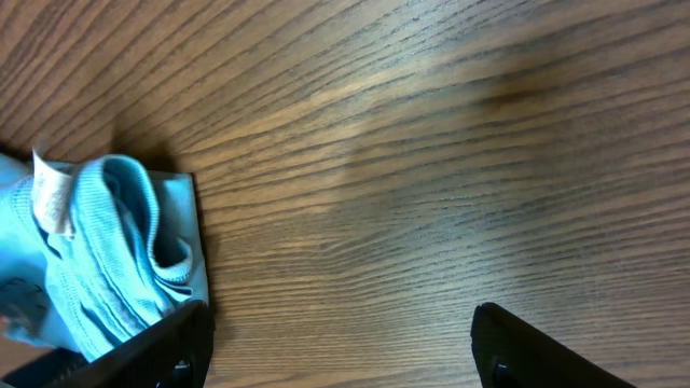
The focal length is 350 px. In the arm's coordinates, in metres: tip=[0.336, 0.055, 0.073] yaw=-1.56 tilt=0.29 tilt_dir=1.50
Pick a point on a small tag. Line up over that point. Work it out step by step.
Small tag: at (51, 181)
Where the gripper would land: (391, 200)
Error right in the picture: about -0.173 m
Error up in the picture: about 0.003 m
Picture right, in the arm's axes = (cos(yaw), sin(yaw)) = (cos(-1.56), sin(-1.56)) = (0.011, -1.000)
Picture up, in the arm's axes = (-sin(yaw), cos(yaw)) = (1.000, 0.011)
Move = error right * picture right + error up * picture up = -0.173 * (0.011, -1.000) + 0.003 * (1.000, 0.011) = (0.001, 0.173) m
Goal = tip + move = (0.336, 0.055) + (0.001, 0.173) = (0.337, 0.228) m
Distance to move = sqrt(0.001^2 + 0.173^2) = 0.173 m
Already lined up (within 0.02 m)? 0.173 >= 0.02, so no
